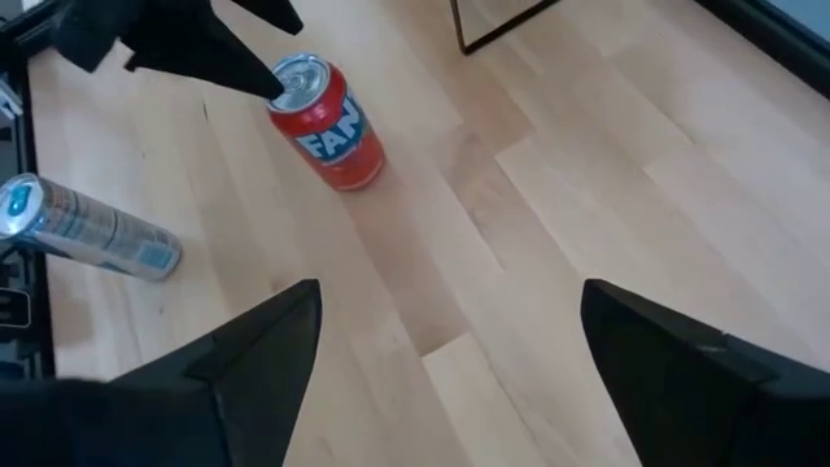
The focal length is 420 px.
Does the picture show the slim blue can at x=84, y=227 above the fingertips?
Yes.
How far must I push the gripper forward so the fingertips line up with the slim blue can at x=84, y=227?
~0.214 m.
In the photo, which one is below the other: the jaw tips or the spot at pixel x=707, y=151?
The jaw tips.
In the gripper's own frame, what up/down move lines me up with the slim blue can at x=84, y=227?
0.056 m down.
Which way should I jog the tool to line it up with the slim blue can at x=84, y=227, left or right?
Left.
